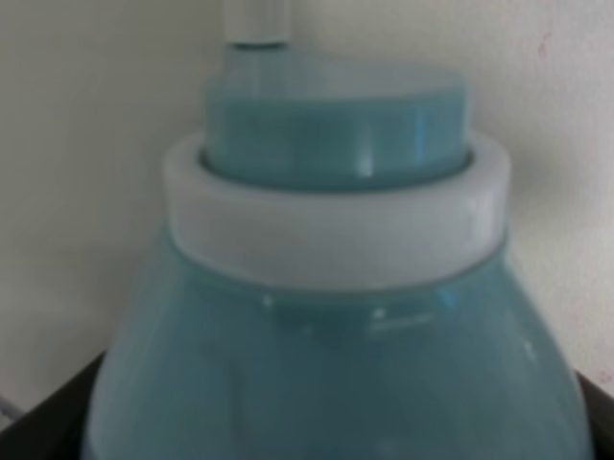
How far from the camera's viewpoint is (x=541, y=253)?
12.7 centimetres

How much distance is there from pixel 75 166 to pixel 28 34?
0.030 m

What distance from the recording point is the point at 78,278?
149mm

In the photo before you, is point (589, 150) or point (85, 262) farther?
point (85, 262)

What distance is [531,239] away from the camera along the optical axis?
126mm

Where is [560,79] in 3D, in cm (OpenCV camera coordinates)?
(4.8, -2.9, 11.1)

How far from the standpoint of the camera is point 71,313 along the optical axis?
15.3cm

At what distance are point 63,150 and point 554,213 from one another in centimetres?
11.0

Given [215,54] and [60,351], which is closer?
[215,54]

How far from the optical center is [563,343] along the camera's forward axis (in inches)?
5.25

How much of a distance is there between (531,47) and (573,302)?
2.24 inches

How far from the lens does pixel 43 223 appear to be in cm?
14.4

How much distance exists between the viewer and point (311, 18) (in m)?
0.117

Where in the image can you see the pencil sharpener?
[336, 373]

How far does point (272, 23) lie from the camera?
0.118 metres

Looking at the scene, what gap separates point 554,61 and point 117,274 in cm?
11.0

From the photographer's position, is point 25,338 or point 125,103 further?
point 25,338

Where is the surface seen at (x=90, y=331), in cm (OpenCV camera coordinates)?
(-5.7, 2.6, 15.4)
